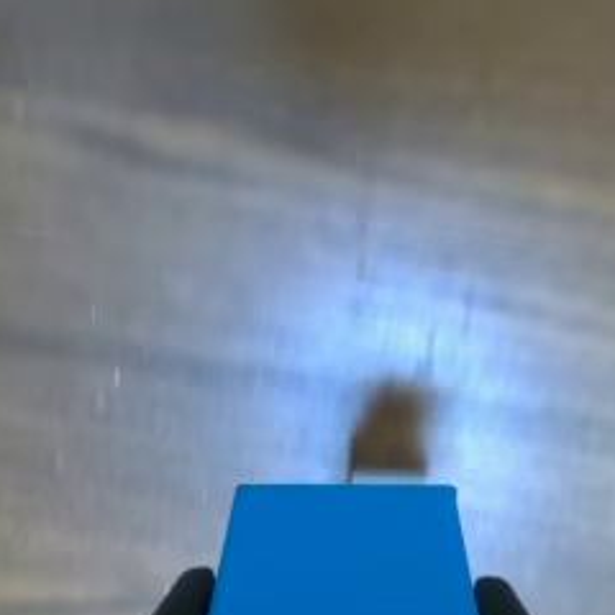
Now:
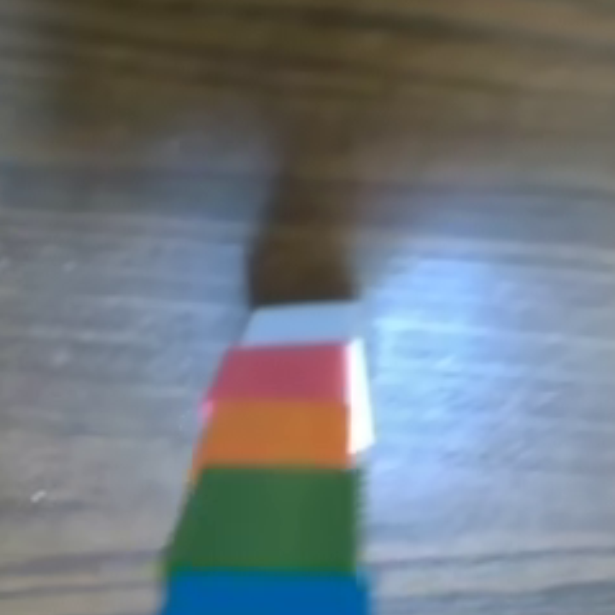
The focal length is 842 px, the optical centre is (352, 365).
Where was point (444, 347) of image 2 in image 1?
[483, 515]
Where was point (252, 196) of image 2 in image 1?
[360, 397]
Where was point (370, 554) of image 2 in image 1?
out of view
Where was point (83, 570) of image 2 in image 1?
out of view
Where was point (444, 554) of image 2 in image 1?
out of view
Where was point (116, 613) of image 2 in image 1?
out of view
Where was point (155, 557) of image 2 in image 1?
out of view
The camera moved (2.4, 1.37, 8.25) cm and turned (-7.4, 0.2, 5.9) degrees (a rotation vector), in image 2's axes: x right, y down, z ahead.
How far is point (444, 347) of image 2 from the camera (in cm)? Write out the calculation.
In image 1: (483, 515)
Lens distortion: small
Corrected for the turn = (483, 515) rotated by (7.4, -0.2, -5.9) degrees = (487, 391)
Parallax in y = 391 - 347 = 44 px
Pixels from centre = 391 - 365 = 26 px
Depth = (focal length * move down - pixels from centre * move ahead) / parallax = (842 * 1.37 - 26 * 8.25) / 44 = (1153.54 - 214.5) / 44 = 939.04 / 44 = 21.3 cm
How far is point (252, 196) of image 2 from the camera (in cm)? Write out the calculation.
In image 1: (360, 397)
Lens distortion: small
Corrected for the turn = (360, 397) rotated by (7.4, -0.2, -5.9) degrees = (355, 287)
Parallax in x = 355 - 252 = 103 px
Pixels from centre = 355 - 352 = 3 px
Depth = (focal length * move right - pixels from centre * move ahead) / parallax = (842 * 2.4 - 3 * 8.25) / 103 = (2020.8 - 24.75) / 103 = 1996.05 / 103 = 19.4 cm
